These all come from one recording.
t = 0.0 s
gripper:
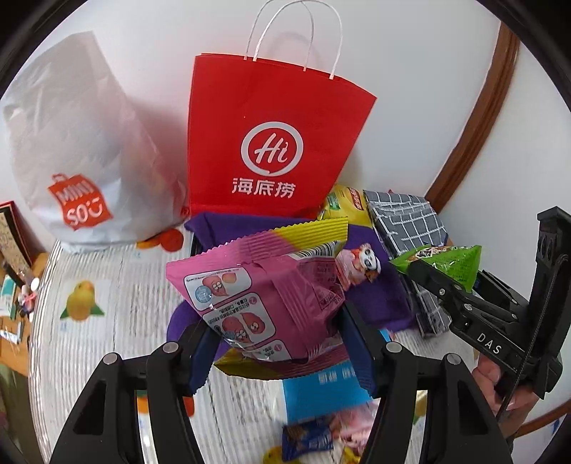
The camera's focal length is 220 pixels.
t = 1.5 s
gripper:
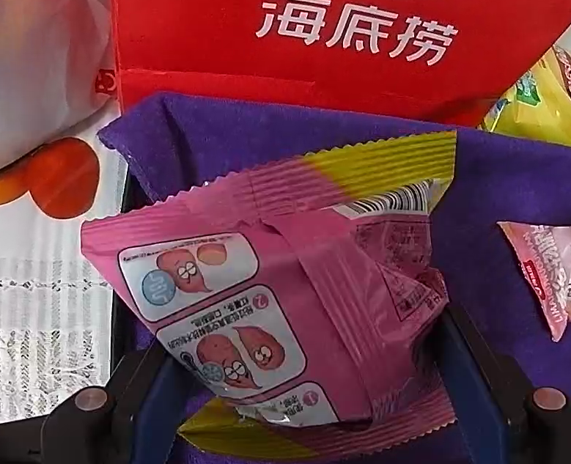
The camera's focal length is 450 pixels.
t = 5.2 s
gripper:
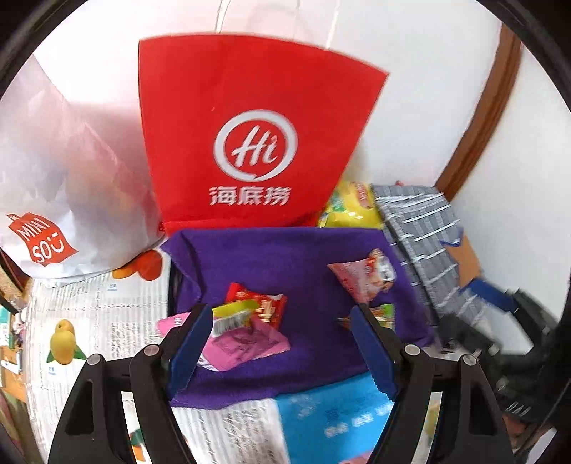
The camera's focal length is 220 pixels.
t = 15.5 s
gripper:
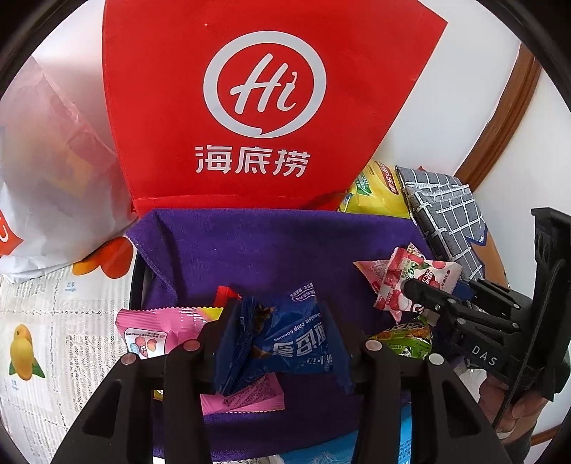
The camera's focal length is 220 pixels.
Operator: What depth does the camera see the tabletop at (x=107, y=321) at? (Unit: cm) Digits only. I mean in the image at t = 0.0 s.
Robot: 21.1
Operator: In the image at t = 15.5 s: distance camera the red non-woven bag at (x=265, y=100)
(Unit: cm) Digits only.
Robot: 12.5
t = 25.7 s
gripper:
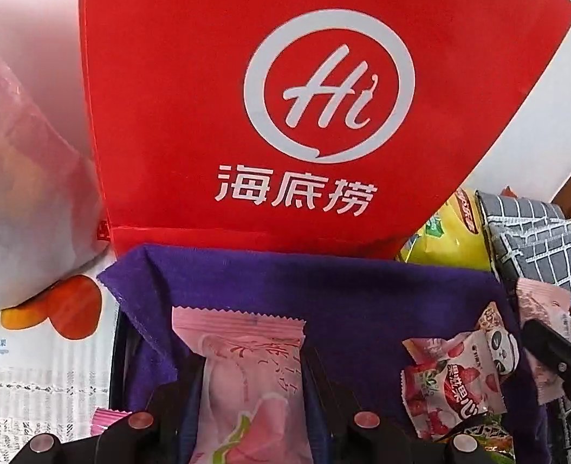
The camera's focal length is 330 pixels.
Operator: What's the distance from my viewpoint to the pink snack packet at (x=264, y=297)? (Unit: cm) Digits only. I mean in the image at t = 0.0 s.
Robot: 8.7
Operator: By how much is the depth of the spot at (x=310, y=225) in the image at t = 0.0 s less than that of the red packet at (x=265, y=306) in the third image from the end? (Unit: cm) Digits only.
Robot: 12.7
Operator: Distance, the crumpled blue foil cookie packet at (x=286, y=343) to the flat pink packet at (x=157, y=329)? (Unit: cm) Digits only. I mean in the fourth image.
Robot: 7.3
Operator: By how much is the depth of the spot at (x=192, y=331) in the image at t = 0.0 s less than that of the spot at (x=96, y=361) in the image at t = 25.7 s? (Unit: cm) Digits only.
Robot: 9.2
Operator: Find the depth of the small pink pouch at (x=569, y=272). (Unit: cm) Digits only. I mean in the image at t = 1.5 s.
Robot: 22.1
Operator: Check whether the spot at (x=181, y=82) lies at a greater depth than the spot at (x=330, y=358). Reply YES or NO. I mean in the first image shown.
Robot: YES
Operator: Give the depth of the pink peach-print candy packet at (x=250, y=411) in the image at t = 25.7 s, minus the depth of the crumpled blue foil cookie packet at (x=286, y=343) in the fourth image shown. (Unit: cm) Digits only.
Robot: -2.1
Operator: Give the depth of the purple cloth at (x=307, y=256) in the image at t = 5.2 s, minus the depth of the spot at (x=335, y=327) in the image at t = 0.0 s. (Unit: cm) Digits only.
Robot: 21.9
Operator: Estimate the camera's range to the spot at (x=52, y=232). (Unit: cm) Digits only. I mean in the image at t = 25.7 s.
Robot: 17.1
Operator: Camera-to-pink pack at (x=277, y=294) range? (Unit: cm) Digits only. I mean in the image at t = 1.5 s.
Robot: 8.8
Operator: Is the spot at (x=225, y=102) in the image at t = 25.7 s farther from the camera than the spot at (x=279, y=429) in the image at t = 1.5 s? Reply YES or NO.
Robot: YES
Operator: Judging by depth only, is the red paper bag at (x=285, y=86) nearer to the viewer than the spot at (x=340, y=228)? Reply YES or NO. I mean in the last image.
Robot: YES
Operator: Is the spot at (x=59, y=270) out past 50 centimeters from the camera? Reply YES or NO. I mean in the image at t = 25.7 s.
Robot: NO
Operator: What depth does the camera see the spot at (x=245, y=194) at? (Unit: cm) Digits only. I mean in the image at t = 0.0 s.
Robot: 32.5
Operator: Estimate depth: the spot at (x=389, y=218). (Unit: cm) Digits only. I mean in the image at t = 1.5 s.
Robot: 10.2
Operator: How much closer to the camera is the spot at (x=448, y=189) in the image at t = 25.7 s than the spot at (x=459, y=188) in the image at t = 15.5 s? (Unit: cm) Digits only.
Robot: 11.7
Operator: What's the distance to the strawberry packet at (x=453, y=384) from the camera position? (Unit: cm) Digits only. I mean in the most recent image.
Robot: 18.8
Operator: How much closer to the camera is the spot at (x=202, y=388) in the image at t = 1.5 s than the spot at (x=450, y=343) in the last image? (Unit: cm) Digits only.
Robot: 10.7
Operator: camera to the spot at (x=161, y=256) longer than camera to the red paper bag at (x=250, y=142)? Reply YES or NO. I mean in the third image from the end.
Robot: YES
